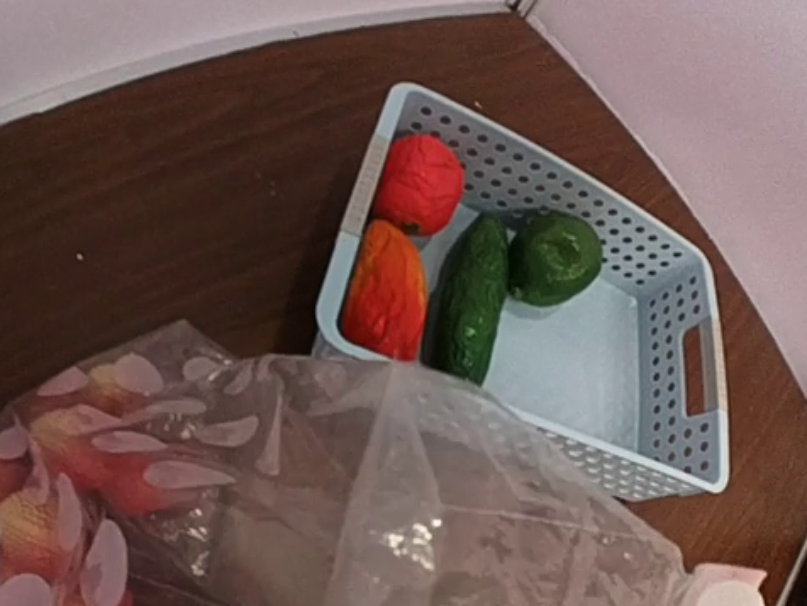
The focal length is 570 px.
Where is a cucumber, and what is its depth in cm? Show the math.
Location: (477, 267)
Endpoints: (440, 289), (503, 303)
Size in pixels = sqrt((503 - 440)^2 + (303 - 289)^2) = 65 px
Actual size ≈ 4.2 cm
Depth = focal length * actual size / size in pixels = 570 * 4.2 / 65 = 36.8 cm
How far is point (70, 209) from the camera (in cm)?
32.8
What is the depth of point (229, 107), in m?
0.396
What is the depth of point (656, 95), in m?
0.572
